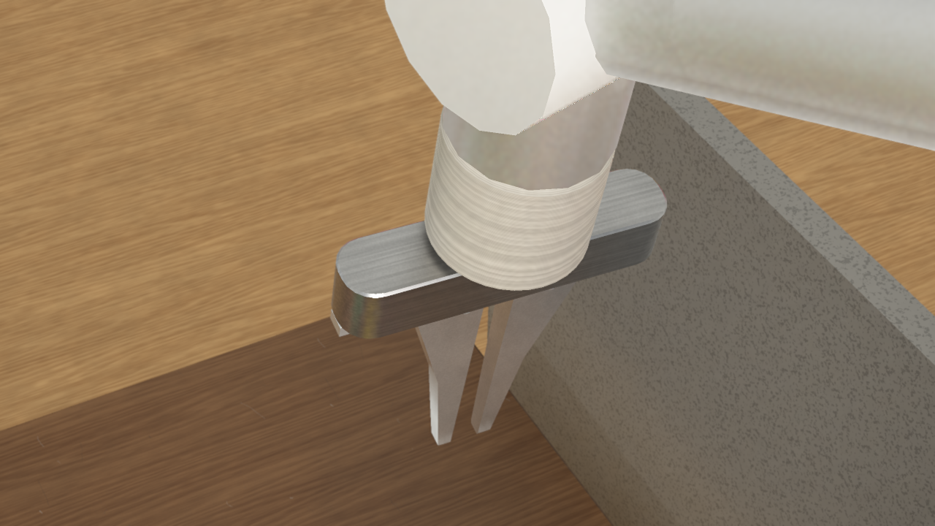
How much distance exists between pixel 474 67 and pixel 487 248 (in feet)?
0.300

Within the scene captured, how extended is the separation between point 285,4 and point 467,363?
2.357 metres

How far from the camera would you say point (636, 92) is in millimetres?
952

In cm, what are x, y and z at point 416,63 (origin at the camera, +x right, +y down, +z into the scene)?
(-1.5, -6.0, 54.7)

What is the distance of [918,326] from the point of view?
0.806 m

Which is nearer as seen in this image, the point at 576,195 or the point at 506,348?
the point at 576,195

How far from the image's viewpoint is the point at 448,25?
525 mm

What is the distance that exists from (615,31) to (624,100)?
75mm

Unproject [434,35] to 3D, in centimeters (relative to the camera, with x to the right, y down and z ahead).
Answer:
(-1.0, -6.7, 53.3)

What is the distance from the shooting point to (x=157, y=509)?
3.360 feet

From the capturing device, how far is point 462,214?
1.953 feet

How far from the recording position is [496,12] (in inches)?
19.84

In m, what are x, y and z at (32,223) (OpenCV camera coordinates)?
(-0.612, -0.055, 2.557)

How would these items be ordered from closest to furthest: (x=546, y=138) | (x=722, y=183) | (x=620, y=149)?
(x=546, y=138) < (x=722, y=183) < (x=620, y=149)

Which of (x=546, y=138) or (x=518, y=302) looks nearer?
(x=546, y=138)

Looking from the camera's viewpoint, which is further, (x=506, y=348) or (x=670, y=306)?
(x=670, y=306)

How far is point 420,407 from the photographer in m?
1.087

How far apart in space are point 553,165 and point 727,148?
1.147 ft

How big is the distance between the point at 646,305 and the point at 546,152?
1.534ft

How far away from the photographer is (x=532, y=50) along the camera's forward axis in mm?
499

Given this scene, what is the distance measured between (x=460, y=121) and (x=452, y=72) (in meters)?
0.037

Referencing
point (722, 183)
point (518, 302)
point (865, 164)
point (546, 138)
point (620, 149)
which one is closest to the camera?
point (546, 138)

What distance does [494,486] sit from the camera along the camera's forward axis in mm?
1041
